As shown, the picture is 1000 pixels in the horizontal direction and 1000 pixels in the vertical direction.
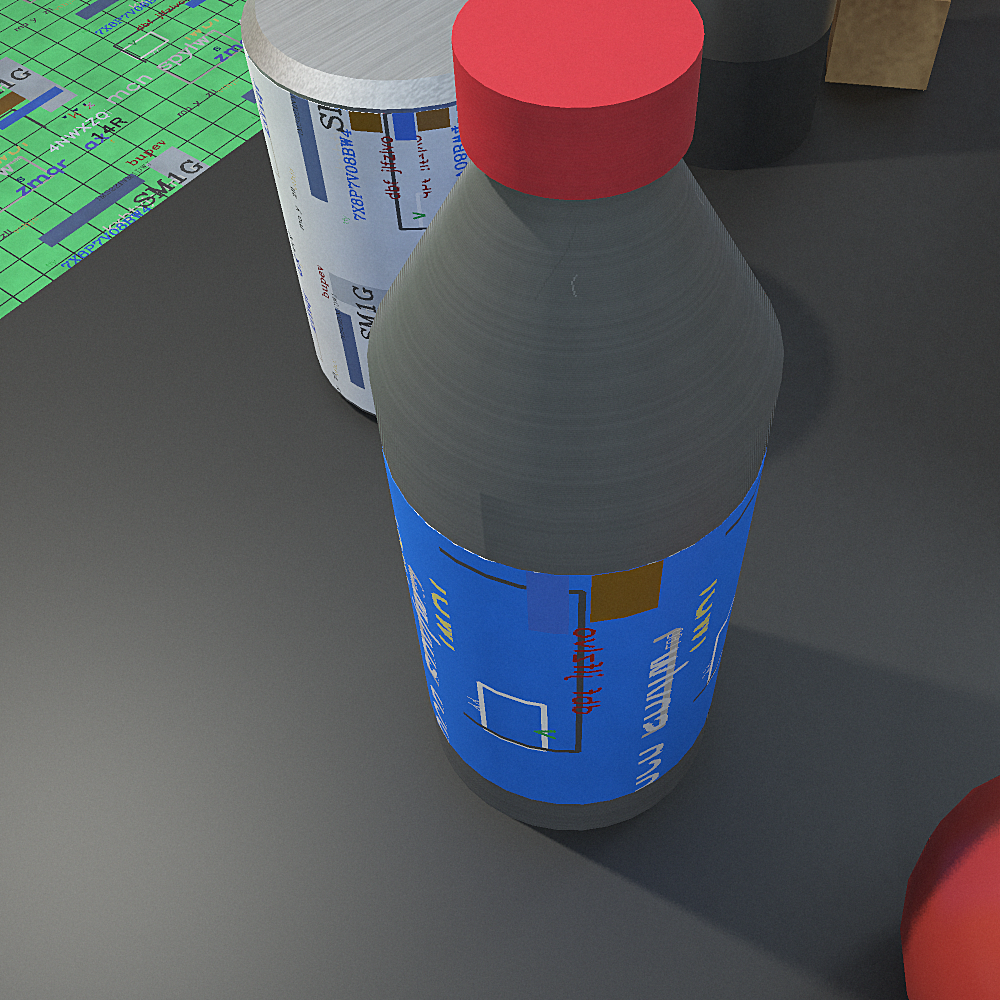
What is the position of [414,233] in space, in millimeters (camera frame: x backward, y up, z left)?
(-273, 61, 19)

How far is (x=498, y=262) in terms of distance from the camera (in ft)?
0.51

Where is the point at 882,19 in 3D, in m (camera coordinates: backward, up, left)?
(-0.396, 0.158, -0.126)

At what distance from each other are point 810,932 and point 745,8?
25.2 centimetres

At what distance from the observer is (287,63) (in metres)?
0.25

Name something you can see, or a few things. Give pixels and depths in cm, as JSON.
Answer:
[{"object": "bottle", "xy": [574, 413], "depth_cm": 16.1}]

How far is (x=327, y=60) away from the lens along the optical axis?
0.823ft

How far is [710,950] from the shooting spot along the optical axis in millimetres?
248

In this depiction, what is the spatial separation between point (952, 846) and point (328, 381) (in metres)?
0.21

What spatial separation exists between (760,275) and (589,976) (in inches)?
8.35

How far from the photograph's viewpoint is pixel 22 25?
1.66 meters

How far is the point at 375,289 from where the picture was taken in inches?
11.40

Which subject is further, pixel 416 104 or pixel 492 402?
pixel 416 104

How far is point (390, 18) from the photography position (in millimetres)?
259

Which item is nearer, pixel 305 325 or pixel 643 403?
pixel 643 403

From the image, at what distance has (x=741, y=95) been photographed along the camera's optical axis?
37.1 cm

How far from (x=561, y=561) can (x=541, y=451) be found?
0.070ft

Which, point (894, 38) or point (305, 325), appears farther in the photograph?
point (894, 38)
